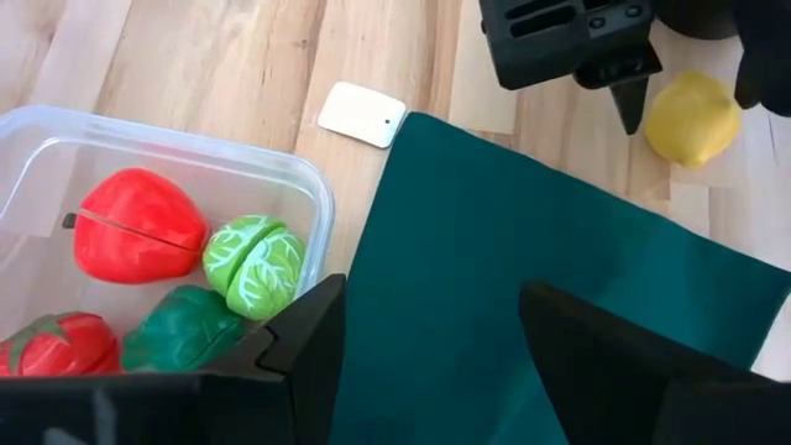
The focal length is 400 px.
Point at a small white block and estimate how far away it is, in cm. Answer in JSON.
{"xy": [362, 114], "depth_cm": 25.9}
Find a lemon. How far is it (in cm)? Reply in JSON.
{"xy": [692, 118], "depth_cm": 21.9}
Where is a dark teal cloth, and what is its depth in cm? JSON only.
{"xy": [532, 247], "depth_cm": 23.1}
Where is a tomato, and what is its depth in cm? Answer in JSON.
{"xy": [56, 344], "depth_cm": 18.1}
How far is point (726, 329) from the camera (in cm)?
21.5
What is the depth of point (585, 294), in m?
0.22
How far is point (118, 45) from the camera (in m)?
0.28
